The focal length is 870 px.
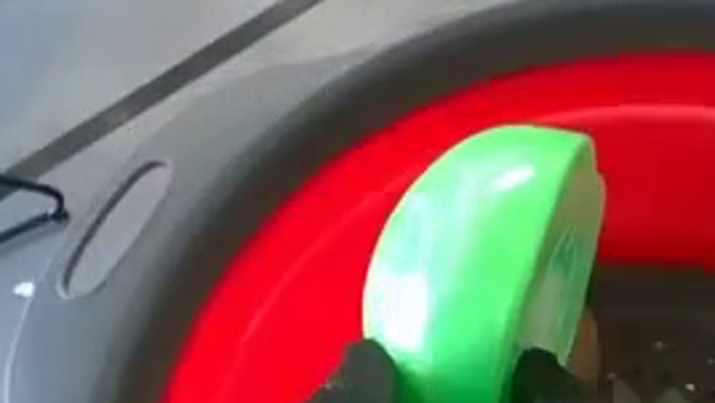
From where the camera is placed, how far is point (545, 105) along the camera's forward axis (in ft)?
0.635

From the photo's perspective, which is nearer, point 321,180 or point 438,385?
point 438,385

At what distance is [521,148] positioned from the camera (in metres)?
0.108

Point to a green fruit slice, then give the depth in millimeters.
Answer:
[476, 366], 96 millimeters

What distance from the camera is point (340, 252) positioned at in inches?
7.61

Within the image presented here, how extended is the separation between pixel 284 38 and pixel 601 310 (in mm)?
1704

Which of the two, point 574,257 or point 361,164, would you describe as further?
point 361,164

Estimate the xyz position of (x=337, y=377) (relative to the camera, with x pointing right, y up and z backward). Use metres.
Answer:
(-0.002, -0.020, -0.096)

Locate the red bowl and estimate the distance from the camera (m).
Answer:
(284, 286), 0.189 m

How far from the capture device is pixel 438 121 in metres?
0.193

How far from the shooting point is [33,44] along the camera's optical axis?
6.821 feet

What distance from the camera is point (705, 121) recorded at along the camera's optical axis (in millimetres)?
186

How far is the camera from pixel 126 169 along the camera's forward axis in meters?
0.188

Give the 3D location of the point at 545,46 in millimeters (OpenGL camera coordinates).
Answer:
(40, 33, -187)

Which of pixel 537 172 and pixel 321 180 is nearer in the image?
pixel 537 172

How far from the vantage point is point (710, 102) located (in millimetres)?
184

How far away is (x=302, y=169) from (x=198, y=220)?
26 mm

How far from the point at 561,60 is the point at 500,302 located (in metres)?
0.105
